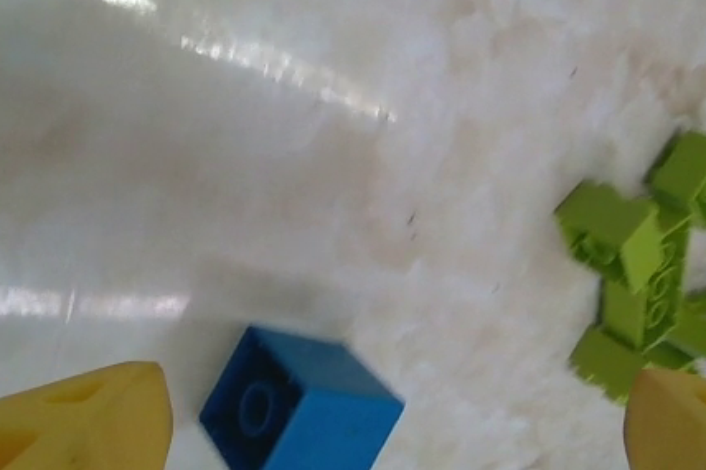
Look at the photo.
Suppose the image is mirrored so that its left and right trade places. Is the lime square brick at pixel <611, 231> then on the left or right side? Left.
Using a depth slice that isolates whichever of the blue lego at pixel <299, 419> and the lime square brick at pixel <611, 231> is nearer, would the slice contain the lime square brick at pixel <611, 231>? No.
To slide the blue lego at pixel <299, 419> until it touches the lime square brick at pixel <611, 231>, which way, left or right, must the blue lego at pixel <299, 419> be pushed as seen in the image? Right.
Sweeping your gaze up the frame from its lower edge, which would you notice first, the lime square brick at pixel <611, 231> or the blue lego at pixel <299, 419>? The blue lego.
